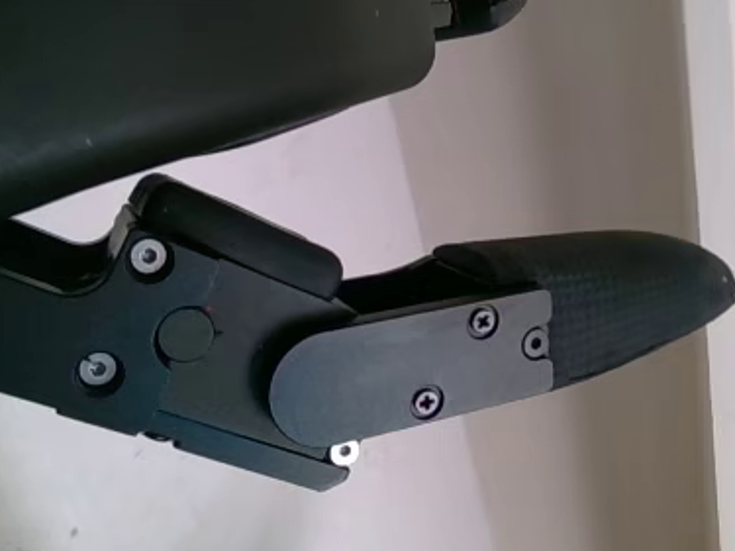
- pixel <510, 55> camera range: 47.8 centimetres
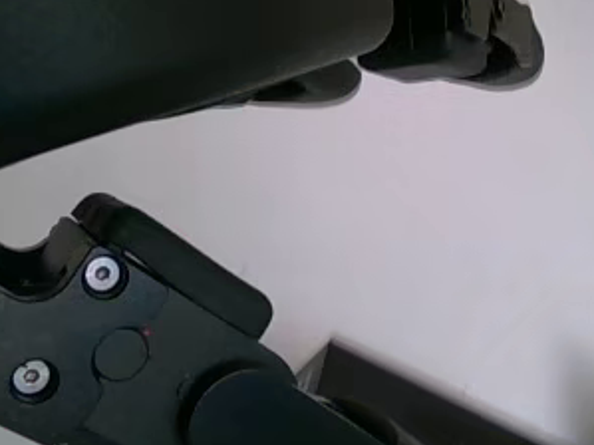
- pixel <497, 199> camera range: 31.2 centimetres
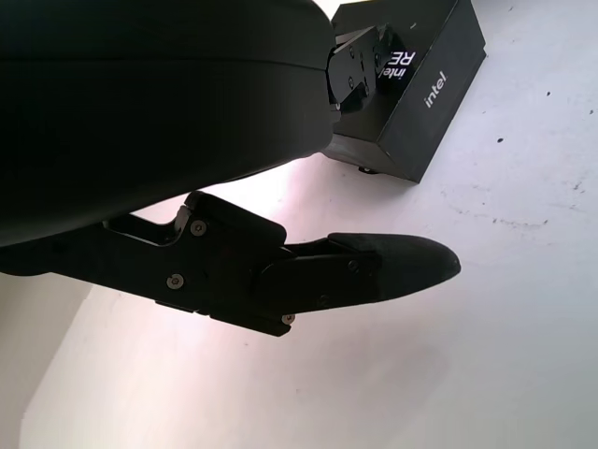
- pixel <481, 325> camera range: 16.9 centimetres
